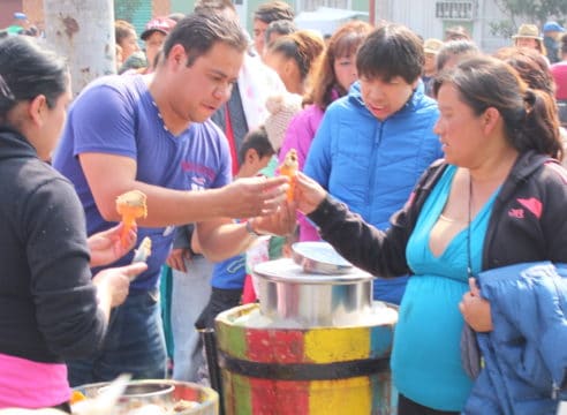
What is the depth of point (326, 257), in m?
3.848
